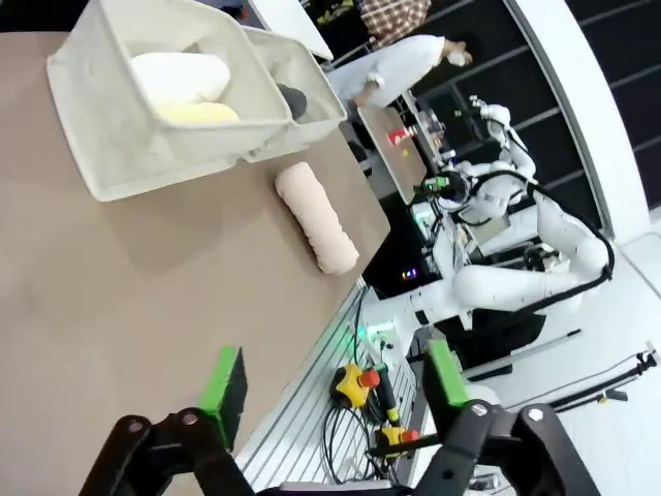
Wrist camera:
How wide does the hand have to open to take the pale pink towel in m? About 0.063 m.
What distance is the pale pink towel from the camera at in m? About 0.649 m.
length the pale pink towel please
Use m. About 0.215 m.
